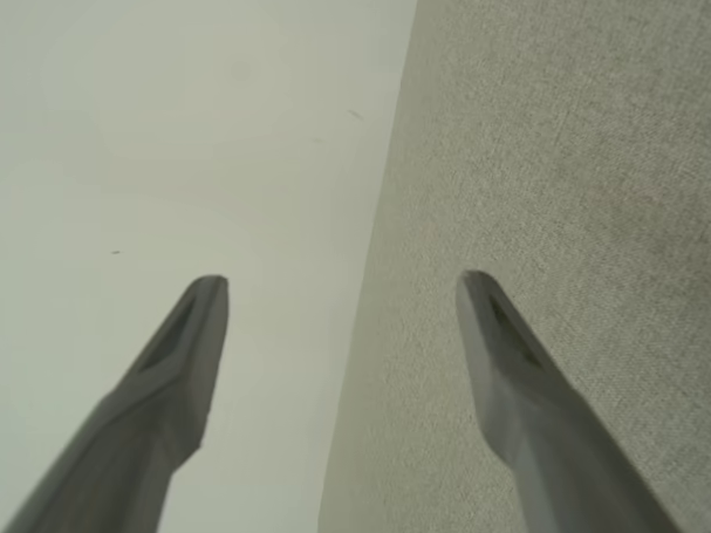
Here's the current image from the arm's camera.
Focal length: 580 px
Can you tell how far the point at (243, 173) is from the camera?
~25.8 inches

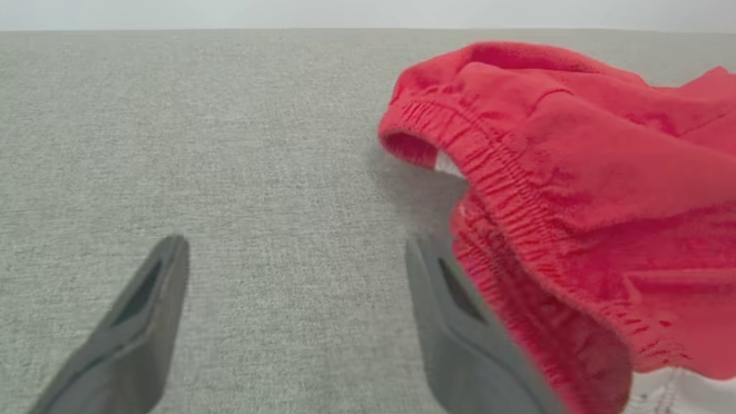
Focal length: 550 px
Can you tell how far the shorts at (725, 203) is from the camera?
~8.7 inches

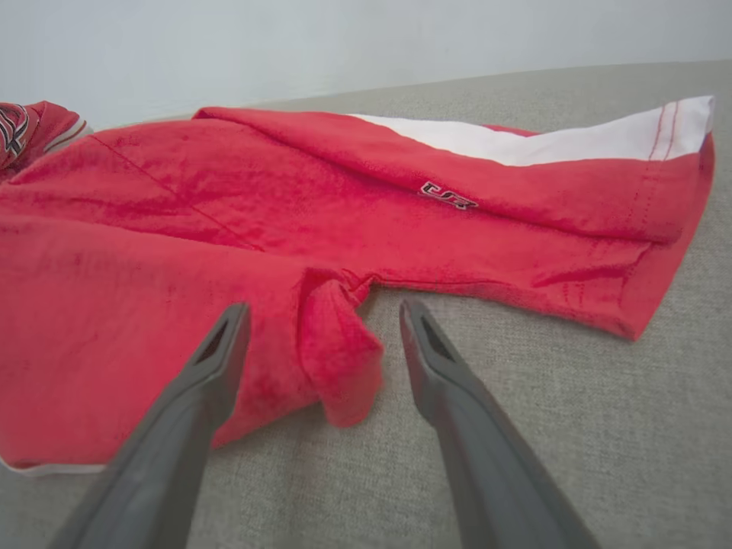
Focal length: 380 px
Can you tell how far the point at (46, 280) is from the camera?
~6.9 inches

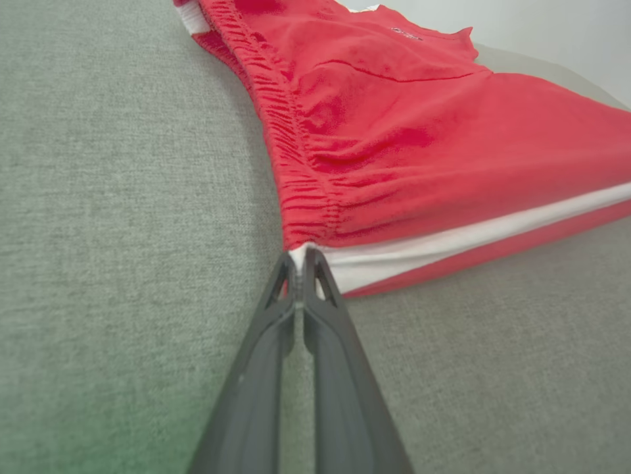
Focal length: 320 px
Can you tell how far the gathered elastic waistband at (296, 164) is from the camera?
~5.6 inches

